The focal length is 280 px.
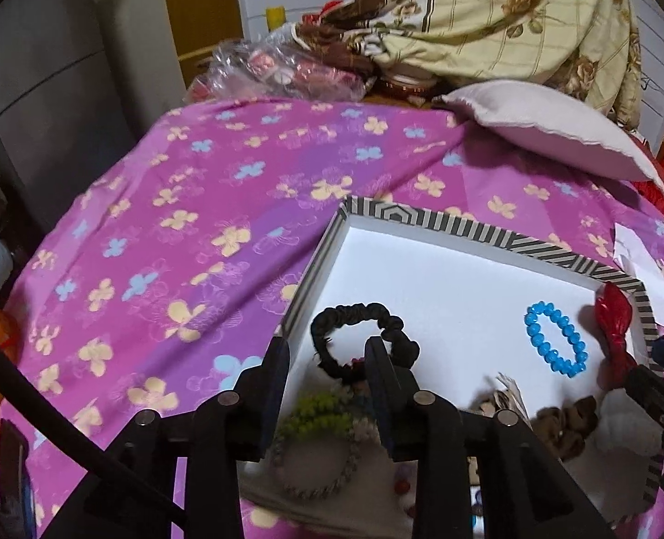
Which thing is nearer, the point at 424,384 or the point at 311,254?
the point at 424,384

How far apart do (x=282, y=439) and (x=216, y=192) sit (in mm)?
283

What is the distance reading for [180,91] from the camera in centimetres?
97.9

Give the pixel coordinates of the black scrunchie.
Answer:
[365, 340]

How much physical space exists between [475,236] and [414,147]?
0.668 ft

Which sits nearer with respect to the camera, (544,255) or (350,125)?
(544,255)

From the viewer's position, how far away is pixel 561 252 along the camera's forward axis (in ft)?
0.61

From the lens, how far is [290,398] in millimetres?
164

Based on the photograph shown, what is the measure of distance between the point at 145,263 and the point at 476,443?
1.004ft

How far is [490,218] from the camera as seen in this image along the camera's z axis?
26.1 cm

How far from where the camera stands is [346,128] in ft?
1.32

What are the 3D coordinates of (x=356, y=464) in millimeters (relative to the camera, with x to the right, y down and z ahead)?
(15, 113, 135)

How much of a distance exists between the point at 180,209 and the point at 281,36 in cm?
60.6

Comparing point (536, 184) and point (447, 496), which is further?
point (536, 184)

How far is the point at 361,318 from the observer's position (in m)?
0.19

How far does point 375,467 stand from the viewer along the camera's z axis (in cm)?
13.3

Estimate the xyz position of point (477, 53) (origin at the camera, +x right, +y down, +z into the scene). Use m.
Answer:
(0.377, -0.559, 0.495)

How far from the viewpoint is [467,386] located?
0.16 metres
